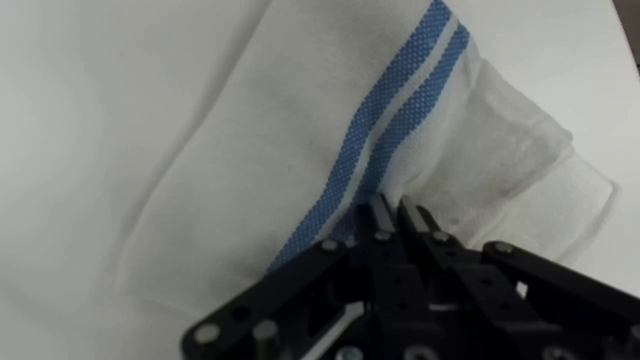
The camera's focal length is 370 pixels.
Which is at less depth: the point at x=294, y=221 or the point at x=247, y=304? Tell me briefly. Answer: The point at x=247, y=304, I think.
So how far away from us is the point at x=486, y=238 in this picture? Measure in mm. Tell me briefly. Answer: Roughly 171 mm.
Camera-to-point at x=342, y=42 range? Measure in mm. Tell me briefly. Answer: Its depth is about 158 mm.
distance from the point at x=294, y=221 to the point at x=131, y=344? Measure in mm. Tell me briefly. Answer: Around 92 mm, point to point.
